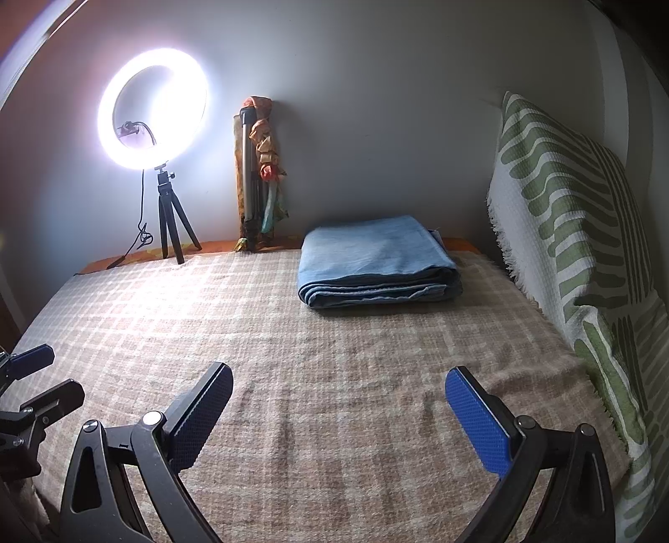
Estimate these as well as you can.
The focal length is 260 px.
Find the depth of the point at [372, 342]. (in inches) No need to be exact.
Roughly 12 inches from the viewpoint.
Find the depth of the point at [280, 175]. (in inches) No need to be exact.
Roughly 18 inches from the viewpoint.
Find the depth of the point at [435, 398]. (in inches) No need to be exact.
Roughly 9 inches from the viewpoint.
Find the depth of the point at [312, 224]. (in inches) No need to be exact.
Roughly 22 inches from the viewpoint.
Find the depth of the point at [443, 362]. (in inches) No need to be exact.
Roughly 11 inches from the viewpoint.
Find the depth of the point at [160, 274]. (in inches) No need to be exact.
Roughly 17 inches from the viewpoint.
